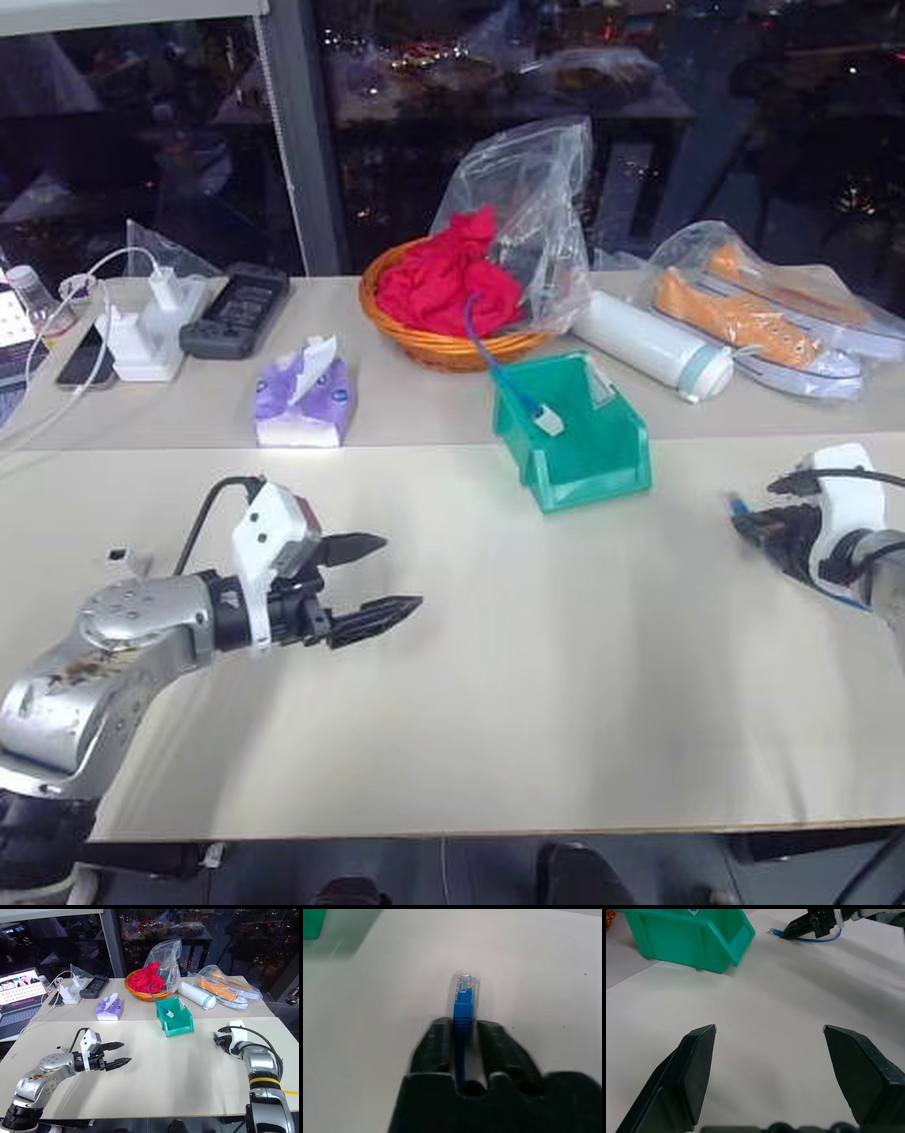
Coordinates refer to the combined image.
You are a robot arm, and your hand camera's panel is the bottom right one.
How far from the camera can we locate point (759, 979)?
278 mm

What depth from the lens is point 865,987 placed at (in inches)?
11.71

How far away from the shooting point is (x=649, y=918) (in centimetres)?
22.7

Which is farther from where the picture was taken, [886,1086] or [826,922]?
[826,922]

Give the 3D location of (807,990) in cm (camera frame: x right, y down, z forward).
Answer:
(7.7, -4.7, 27.3)

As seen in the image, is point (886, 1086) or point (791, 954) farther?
point (791, 954)

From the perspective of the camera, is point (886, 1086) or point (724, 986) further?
point (724, 986)

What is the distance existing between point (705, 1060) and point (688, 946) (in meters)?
0.215

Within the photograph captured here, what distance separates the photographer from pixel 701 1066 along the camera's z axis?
7.5cm

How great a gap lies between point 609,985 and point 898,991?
16.75 inches

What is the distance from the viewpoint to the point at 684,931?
9.07 inches

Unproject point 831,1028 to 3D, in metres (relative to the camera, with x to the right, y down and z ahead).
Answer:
(0.039, 0.004, 0.094)

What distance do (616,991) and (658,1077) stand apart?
8.80 inches

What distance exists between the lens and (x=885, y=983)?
12.29 inches

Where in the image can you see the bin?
(692, 913)

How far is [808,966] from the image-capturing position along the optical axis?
0.320 m

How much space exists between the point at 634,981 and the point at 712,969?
10.4 cm

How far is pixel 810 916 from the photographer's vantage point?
347 millimetres
